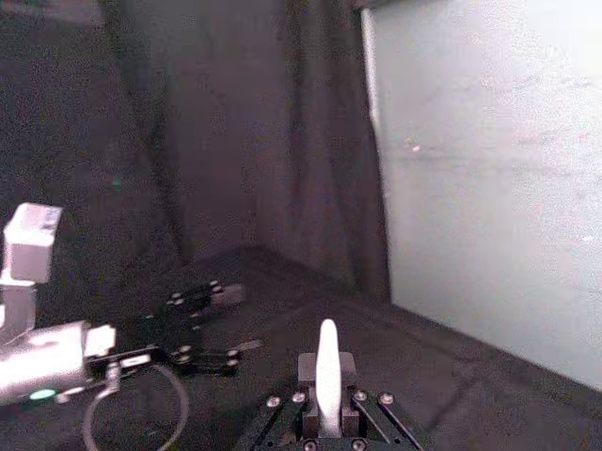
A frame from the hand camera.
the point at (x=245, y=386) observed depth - 43.9 cm.
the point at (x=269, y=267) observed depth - 76.1 cm.
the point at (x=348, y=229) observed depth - 91.5 cm.
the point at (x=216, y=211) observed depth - 83.6 cm.
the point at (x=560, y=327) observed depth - 66.5 cm.
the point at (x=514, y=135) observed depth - 63.4 cm.
